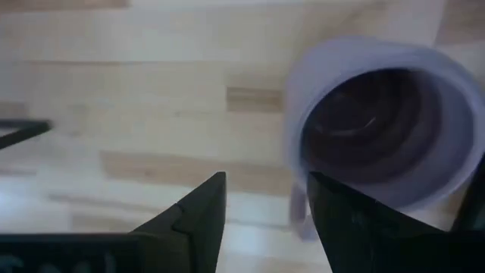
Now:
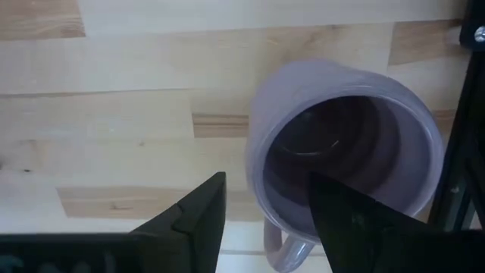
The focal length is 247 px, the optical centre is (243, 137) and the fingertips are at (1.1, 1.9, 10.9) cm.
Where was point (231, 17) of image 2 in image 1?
out of view
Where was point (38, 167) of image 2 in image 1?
[82, 131]
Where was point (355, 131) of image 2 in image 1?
[393, 110]
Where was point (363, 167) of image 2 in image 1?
[397, 148]
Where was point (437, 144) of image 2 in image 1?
[482, 122]
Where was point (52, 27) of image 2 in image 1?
out of view
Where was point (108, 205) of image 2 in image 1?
[144, 171]
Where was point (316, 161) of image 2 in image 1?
[351, 140]
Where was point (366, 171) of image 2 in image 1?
[400, 151]
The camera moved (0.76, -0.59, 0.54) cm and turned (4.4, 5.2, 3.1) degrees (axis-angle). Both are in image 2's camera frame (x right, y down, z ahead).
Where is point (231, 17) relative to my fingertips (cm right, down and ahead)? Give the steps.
In image 1: out of view, so can't triangulate
Depth ≈ 18.2 cm
Right of the camera = (x − centre x) × depth ÷ focal length = (231 − 243) × 18.2 ÷ 247 = -0.9 cm
Down from the camera = (y − centre y) × depth ÷ focal length = (17 − 137) × 18.2 ÷ 247 = -8.8 cm
From the fingertips = (right, down, depth) − fingertips = (-0.9, -8.8, 18.2) − (1.1, 1.9, 10.9) = (-2.0, -10.7, 7.3) cm
If I closed now, would that point be between the fingertips? no
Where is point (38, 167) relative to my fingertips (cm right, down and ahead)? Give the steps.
In image 1: (82, 131)
Lens distortion: small, but the parallax is too slight for a reliable depth
Depth ≈ 24.3 cm
Right of the camera ≈ -20.5 cm
Down from the camera ≈ 2.9 cm
From the fingertips = (right, down, depth) − fingertips = (-20.5, 2.9, 24.3) − (1.1, 1.9, 10.9) = (-21.6, 1.0, 13.4) cm
If I closed now, would that point be between the fingertips? no
